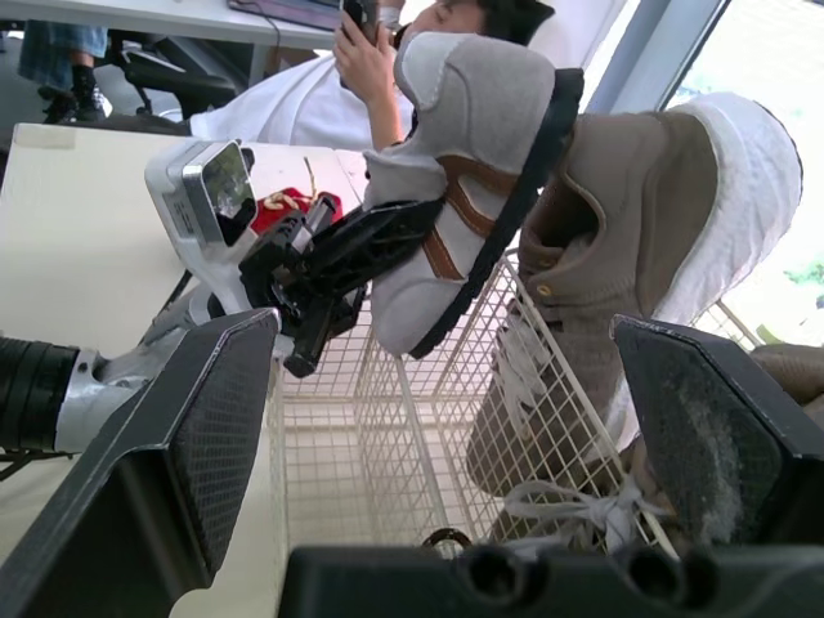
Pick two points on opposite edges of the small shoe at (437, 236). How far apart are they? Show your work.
Physical size ≈ 15.6 cm
Endpoints: (401, 352), (501, 41)
Size in pixels = sqrt((501 - 401)^2 + (352 - 41)^2) = 327 px
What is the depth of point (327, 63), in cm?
96.2
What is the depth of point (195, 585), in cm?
6.8
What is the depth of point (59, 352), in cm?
26.7
